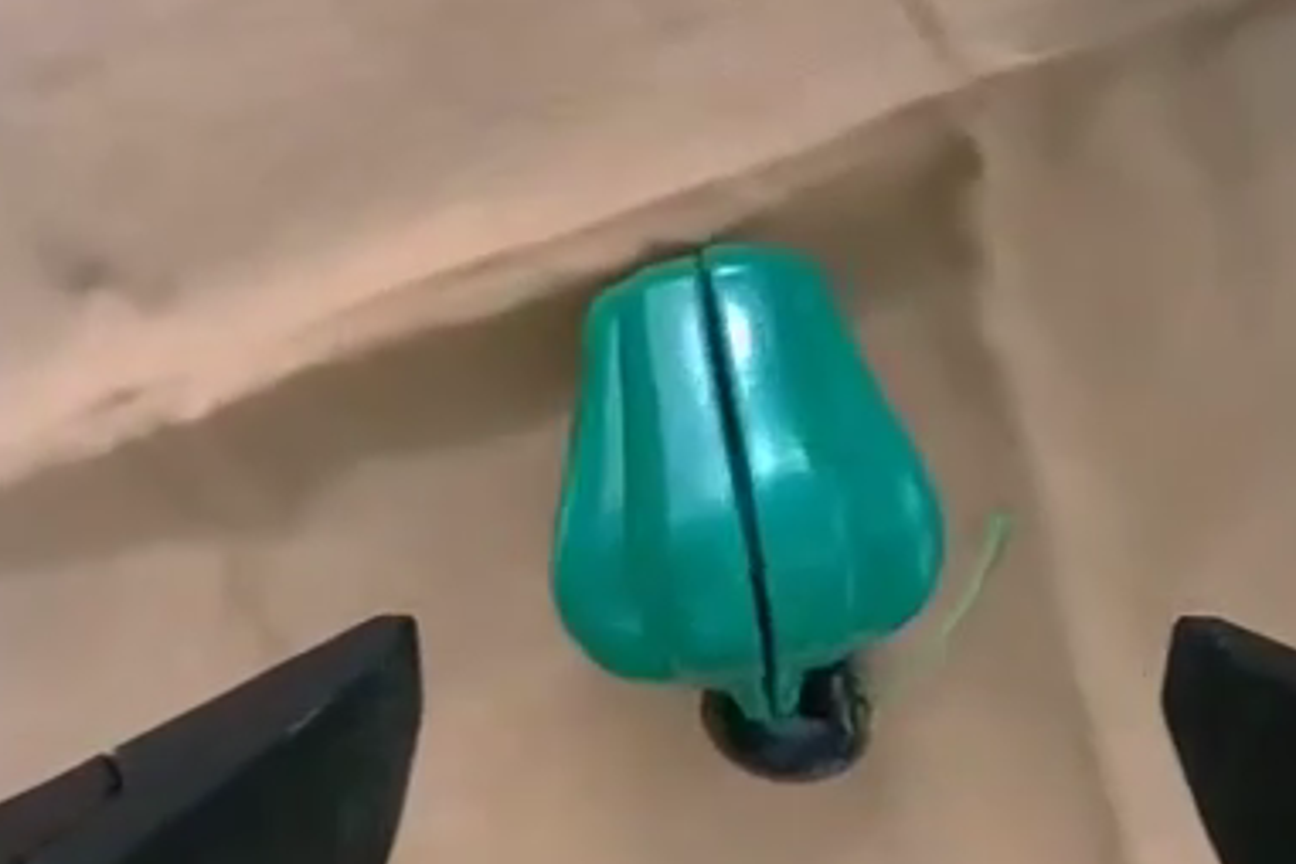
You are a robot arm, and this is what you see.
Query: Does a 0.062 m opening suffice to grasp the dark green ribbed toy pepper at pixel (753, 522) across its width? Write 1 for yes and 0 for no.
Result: 1
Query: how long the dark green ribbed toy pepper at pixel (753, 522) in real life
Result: About 6.6 cm, I think.
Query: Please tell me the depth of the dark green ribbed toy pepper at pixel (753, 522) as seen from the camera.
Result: 12.7 cm or so.
